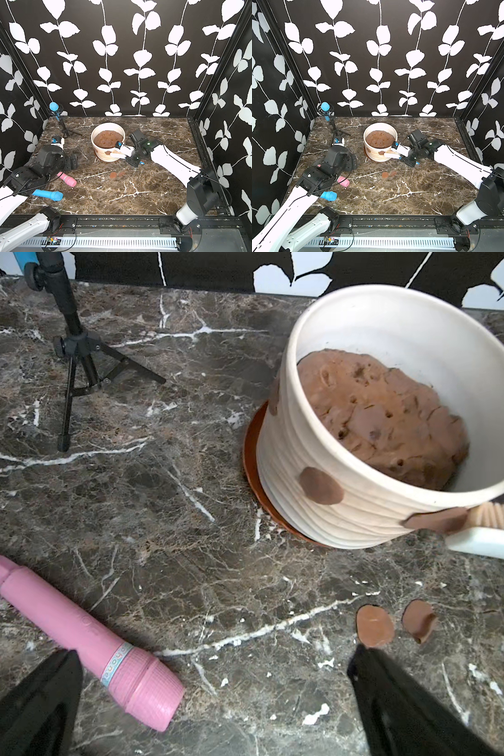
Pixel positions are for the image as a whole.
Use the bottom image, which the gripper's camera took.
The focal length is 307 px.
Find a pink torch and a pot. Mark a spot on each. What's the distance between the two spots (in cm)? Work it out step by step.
Pink torch: pixel (70, 625), depth ≈ 28.5 cm
Pot: pixel (354, 527), depth ≈ 26.3 cm
Difference across the image ≈ 26.8 cm
Depth difference = 28.5 - 26.3 = 2.2 cm
Total distance = √(difference across the image² + depth difference²) = √(26.8² + 2.2²) = 26.9 cm
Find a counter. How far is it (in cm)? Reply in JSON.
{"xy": [164, 506], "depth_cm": 37.0}
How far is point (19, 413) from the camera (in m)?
0.407
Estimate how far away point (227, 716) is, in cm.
29.3
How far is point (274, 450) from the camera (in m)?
0.284
